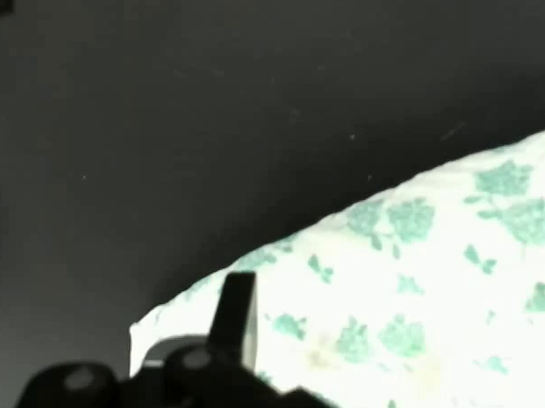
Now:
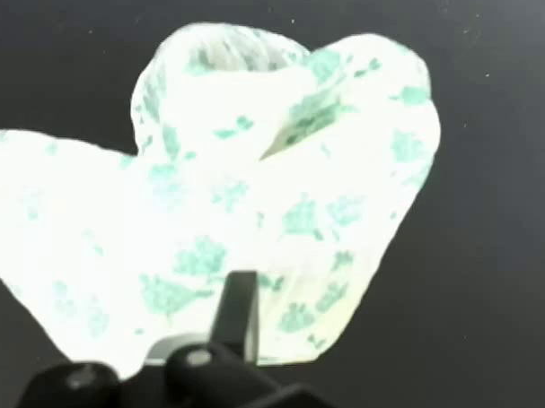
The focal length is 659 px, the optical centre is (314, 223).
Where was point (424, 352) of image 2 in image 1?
out of view
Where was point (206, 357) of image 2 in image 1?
on the gripper
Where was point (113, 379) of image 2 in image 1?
on the gripper
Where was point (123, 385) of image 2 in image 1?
on the gripper
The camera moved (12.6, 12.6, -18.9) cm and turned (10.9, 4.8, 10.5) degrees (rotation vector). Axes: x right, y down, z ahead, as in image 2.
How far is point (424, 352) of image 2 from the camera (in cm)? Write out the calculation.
Same point in image 1: out of view, so can't triangulate
Depth ≈ 42.8 cm
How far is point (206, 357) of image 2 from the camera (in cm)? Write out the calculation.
Same point in image 1: it moves with the camera, so can't triangulate
Depth ≈ 11.6 cm
